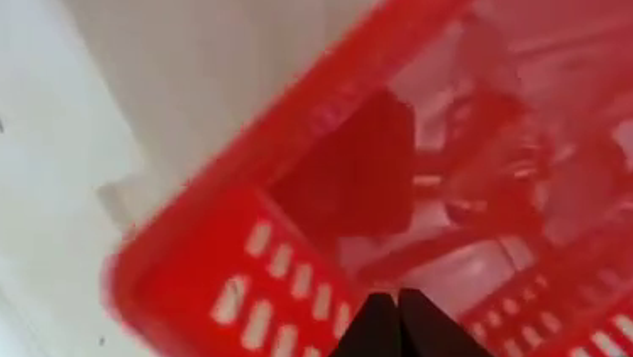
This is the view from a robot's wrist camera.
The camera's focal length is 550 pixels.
how far away is the surface at (36, 198) from the camera in this shot
I need it in centimetres.
18.6
Can you estimate how far the surface at (109, 242) is from the surface at (242, 31) (centimetres)?
8.5
How far off is the surface at (129, 41) from whoever took this picture (centimetres)?
17.5
How far does the surface at (591, 290) lie from the point of view of this shot (centimetres)?
18.4
Out of the surface at (591, 85) and the surface at (126, 342), which is closer in?
surface at (591, 85)
